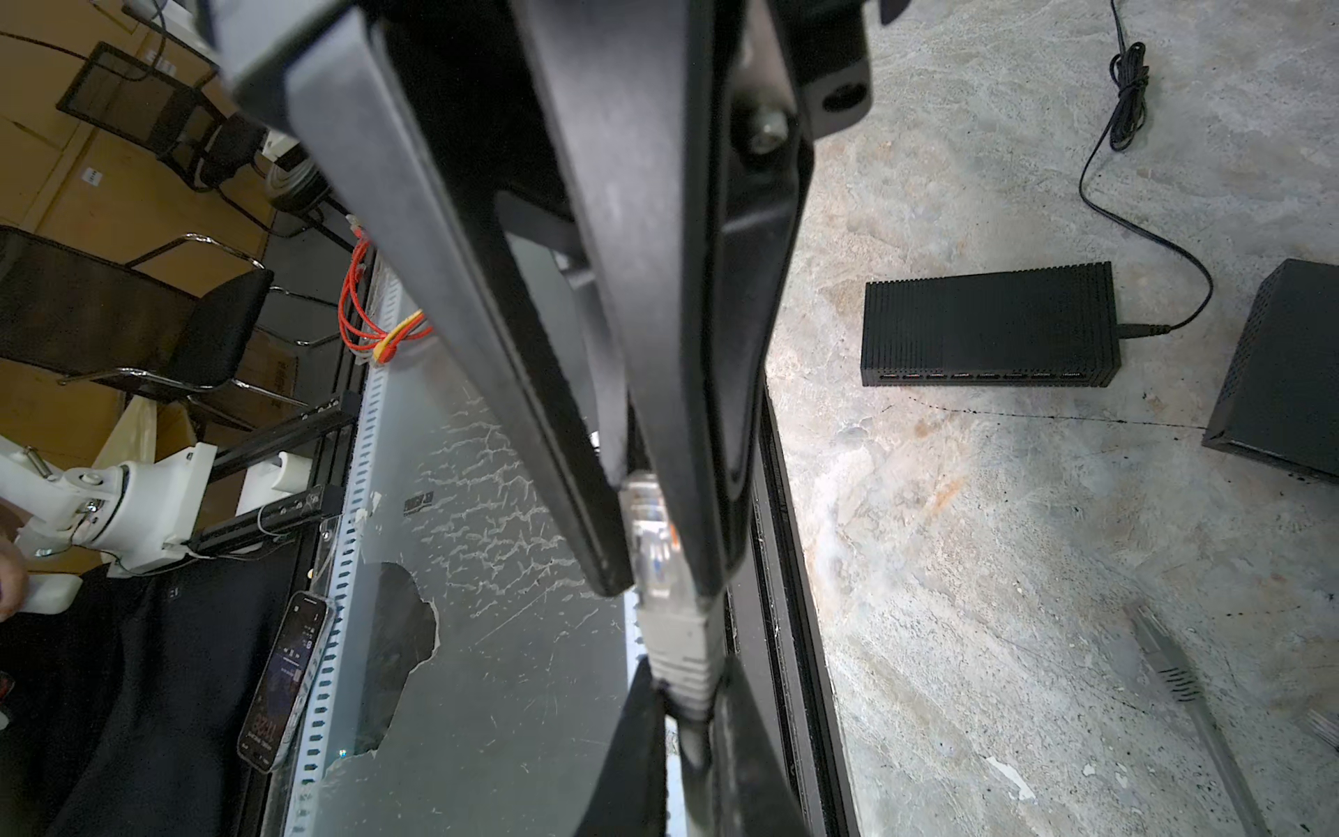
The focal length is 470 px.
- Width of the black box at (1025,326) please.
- 0.069 meters
